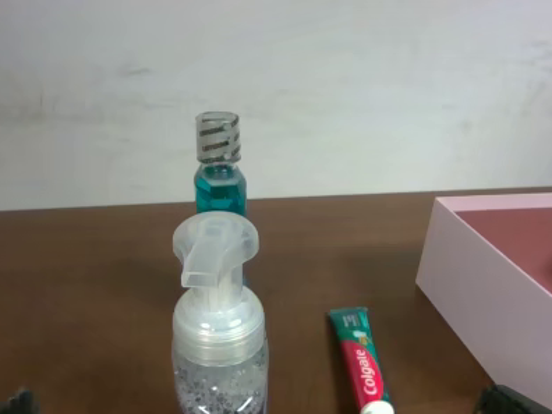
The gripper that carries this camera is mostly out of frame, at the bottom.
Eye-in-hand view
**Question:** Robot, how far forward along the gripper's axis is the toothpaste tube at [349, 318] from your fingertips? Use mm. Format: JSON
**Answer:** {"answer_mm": 243}

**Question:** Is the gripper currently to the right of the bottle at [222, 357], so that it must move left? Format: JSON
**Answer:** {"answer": true}

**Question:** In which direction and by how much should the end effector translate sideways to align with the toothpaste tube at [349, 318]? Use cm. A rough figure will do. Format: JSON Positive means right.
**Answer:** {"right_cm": 7}

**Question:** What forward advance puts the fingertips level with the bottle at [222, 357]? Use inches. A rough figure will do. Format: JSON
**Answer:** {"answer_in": 3}

